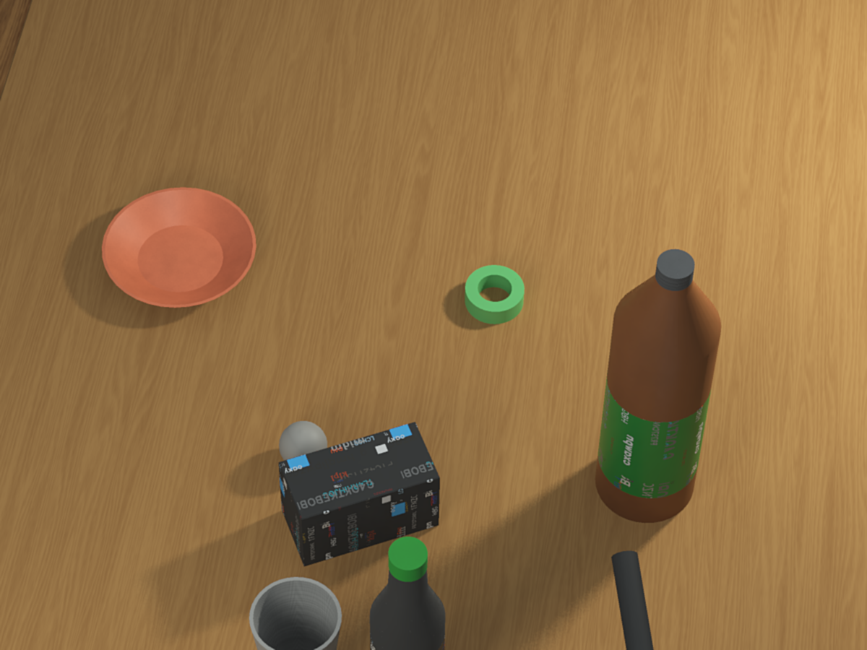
What's the distance to the spot at 438,512 from the camera position (m)? Round it.
=> 2.2 metres.
How far into the scene is the bottle at 407,603, counting from the camera (m)? Round it.
=> 1.9 metres.
What's the depth to the box at 360,493 (m)? Round it.
=> 2.1 metres.
What's the depth to the spot at 655,490 (m)? Round it.
=> 2.2 metres.
Give the 3D distance separating the ball at 301,440 and the box at 360,493. Report lengths in m. Round it.
=> 0.1 metres.
I'd like the distance from the camera to the plate at 178,247. Report lengths in m. Round it.
=> 2.4 metres.
